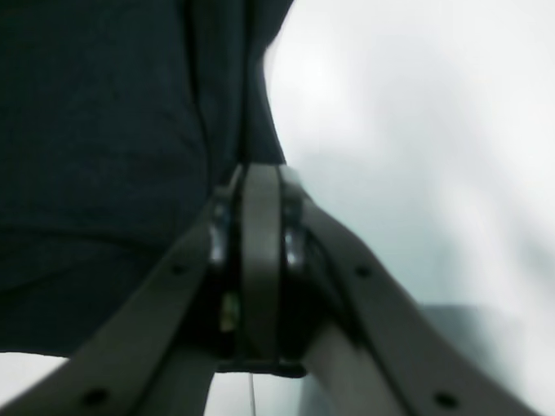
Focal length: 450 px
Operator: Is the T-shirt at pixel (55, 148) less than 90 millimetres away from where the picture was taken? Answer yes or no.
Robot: no
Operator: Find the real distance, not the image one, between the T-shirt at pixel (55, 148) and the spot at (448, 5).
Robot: 176 millimetres
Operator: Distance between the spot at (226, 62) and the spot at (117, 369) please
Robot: 156 millimetres
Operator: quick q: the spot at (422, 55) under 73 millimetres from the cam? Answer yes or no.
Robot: no
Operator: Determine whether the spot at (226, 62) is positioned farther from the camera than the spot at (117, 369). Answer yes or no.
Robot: yes
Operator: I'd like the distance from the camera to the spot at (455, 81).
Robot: 173 millimetres
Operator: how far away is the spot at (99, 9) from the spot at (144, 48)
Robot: 34 millimetres
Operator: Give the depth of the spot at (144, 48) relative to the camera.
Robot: 196 millimetres
